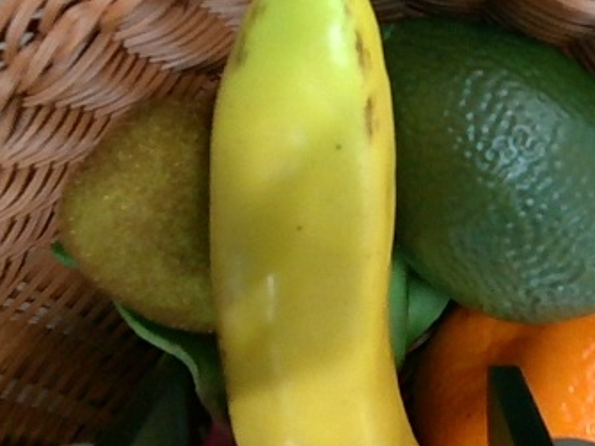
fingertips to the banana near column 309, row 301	4.6 cm
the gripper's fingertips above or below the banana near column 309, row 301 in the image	below
